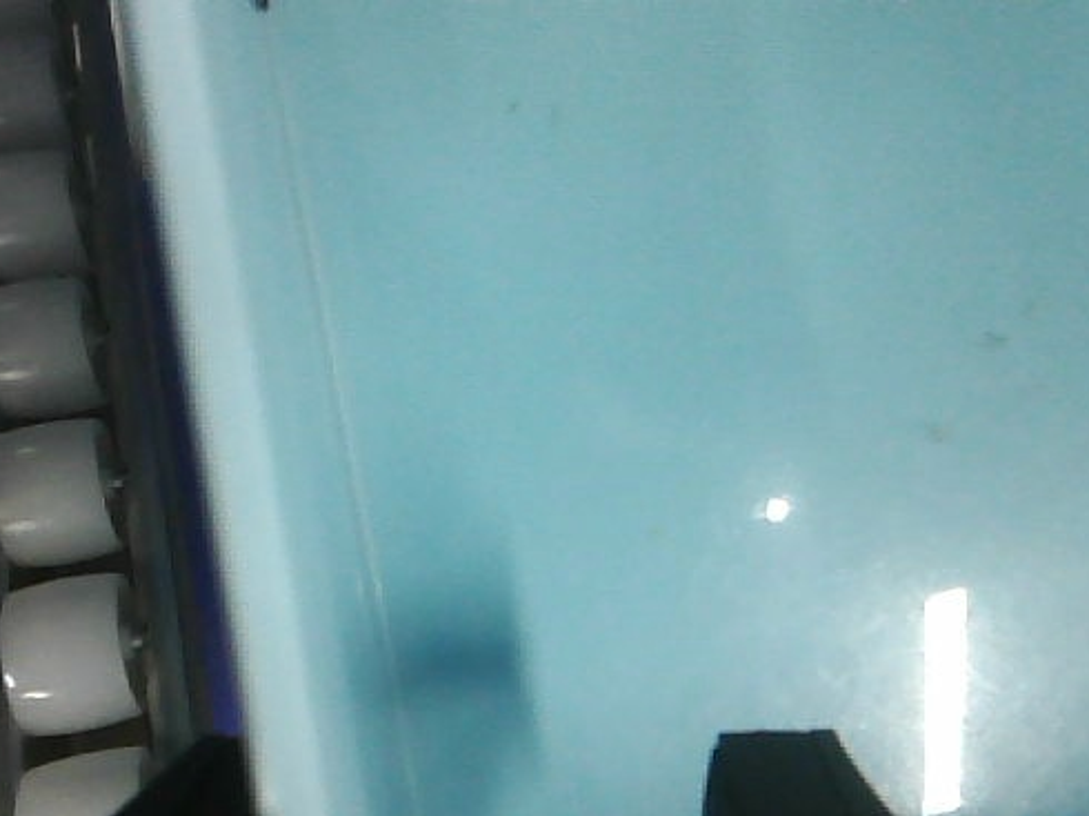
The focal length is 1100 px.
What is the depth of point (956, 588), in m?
0.20
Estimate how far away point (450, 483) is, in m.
0.21
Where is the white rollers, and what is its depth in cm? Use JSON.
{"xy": [54, 490], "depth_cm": 24.8}
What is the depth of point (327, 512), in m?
0.20
